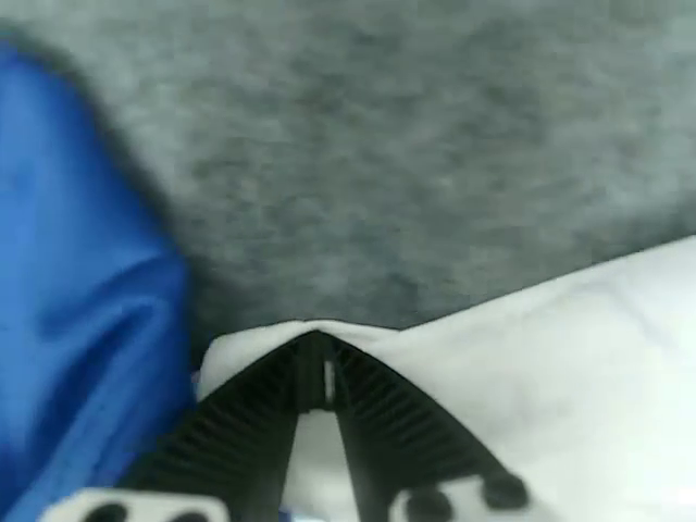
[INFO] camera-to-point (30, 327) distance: 91mm
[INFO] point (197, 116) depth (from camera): 95mm
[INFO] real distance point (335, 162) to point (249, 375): 50mm
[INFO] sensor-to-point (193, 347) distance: 119mm
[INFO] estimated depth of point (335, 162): 99mm
